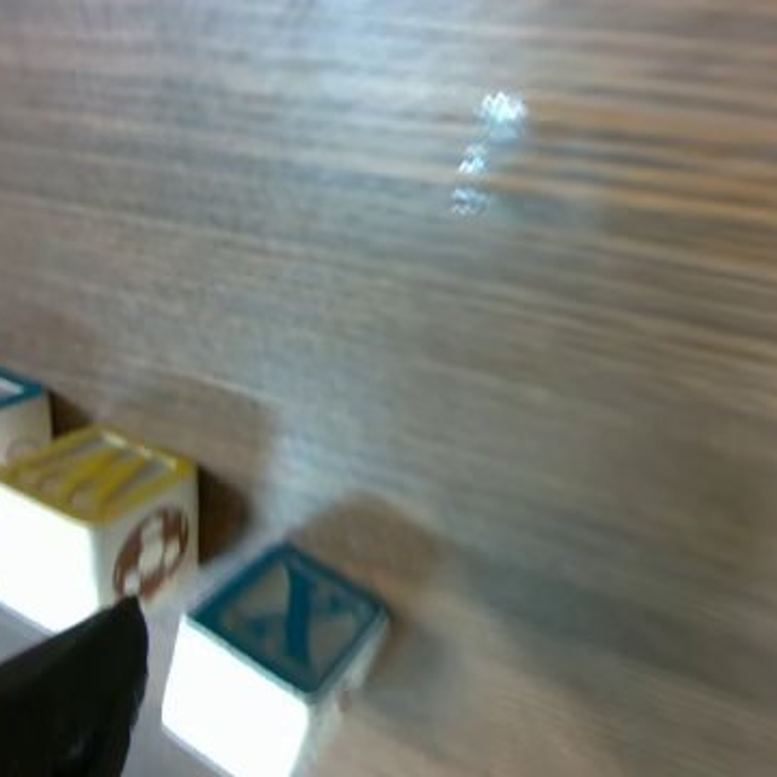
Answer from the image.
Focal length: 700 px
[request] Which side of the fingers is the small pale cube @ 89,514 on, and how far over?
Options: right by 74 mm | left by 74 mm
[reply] left by 74 mm
